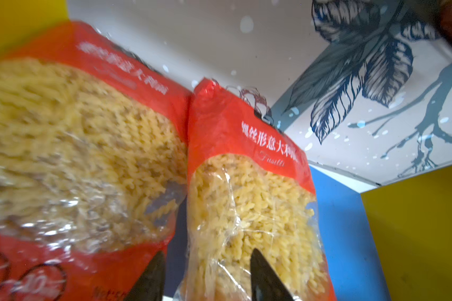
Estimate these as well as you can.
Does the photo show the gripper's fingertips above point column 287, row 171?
no

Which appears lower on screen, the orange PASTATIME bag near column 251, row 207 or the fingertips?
the fingertips

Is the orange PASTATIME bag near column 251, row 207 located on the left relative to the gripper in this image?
no

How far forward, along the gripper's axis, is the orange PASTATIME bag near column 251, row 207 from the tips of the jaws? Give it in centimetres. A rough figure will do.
5 cm

